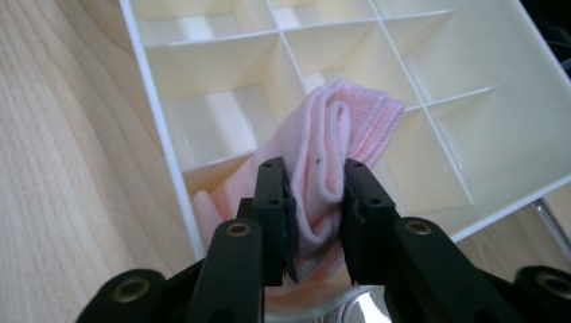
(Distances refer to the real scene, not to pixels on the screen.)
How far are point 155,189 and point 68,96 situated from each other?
0.229 ft

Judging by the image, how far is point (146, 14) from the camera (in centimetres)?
17.6

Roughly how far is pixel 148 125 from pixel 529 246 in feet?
0.878

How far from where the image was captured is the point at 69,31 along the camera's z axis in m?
0.168

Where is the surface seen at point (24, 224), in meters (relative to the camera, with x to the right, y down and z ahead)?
(-0.120, 0.029, 0.135)

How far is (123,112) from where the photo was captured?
6.37 inches

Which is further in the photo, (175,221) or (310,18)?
(310,18)

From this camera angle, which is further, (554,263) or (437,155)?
(554,263)

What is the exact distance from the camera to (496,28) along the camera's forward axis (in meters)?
0.172

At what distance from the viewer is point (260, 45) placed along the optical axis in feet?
0.489

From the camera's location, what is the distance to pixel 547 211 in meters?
0.220

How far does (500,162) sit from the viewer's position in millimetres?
185

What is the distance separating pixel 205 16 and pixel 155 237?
0.142 meters

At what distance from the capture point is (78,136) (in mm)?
152

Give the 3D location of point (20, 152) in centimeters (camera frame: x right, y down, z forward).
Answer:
(-13.0, -0.4, 14.3)

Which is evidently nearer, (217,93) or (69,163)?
(69,163)

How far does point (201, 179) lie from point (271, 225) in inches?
2.11

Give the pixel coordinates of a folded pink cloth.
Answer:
(337, 141)
